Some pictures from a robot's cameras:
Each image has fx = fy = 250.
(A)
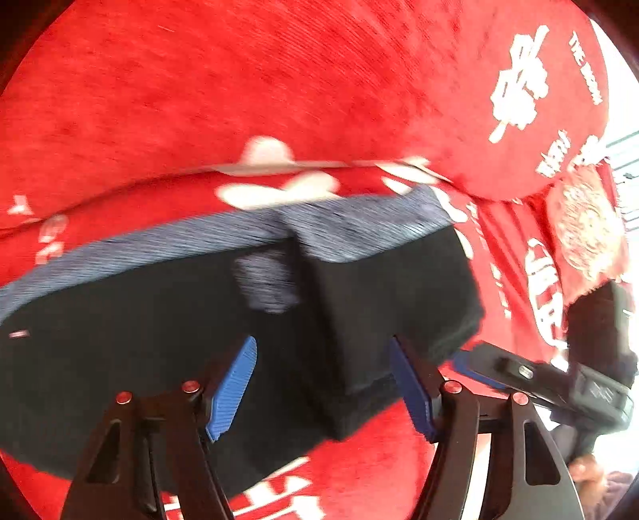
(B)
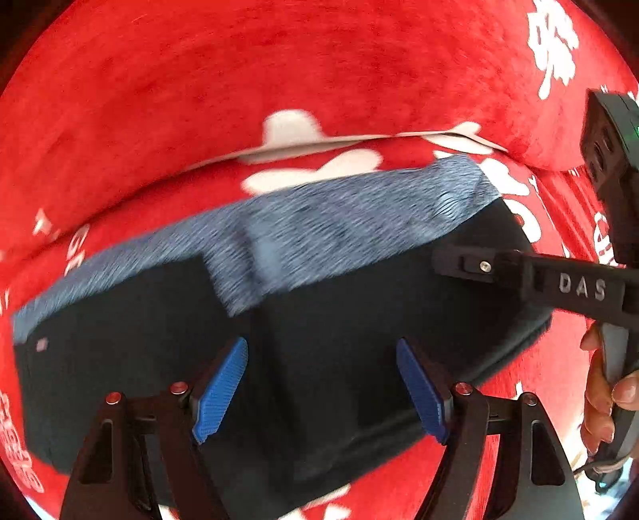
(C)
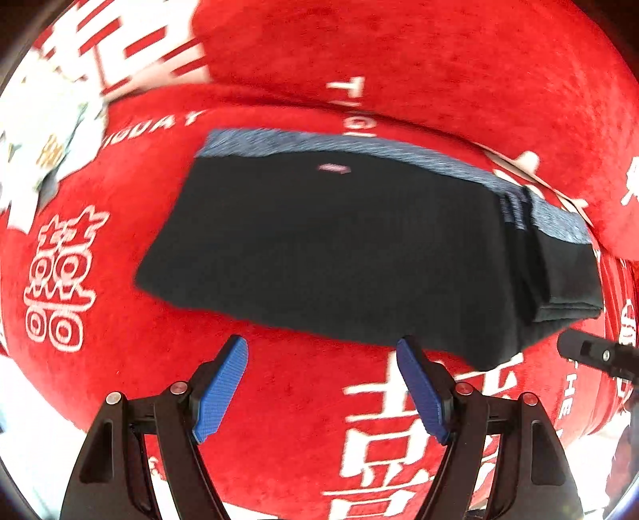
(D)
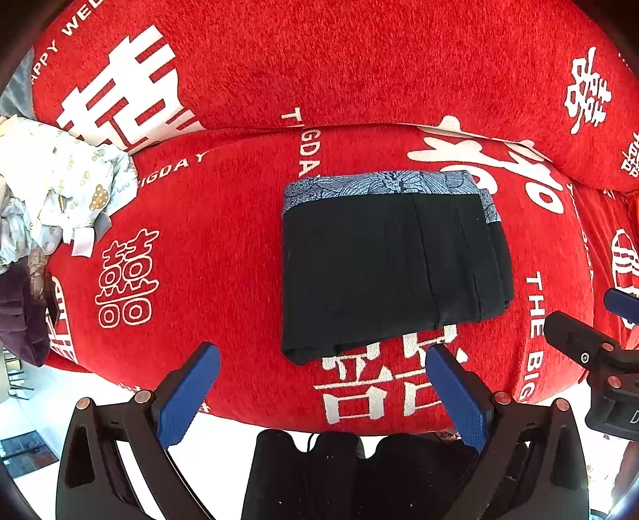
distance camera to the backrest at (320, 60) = 0.234 m
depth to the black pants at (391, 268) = 0.258 m
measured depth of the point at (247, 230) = 0.356 m
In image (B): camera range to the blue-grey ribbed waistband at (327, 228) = 0.154 m
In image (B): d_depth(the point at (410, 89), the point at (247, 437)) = 0.025 m
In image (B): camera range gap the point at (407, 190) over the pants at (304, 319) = 0.029 m
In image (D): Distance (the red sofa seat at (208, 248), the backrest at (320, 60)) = 0.324 m
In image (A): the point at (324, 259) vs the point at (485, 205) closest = the point at (324, 259)
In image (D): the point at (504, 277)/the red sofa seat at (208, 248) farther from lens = the red sofa seat at (208, 248)
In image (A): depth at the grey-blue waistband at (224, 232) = 0.180 m
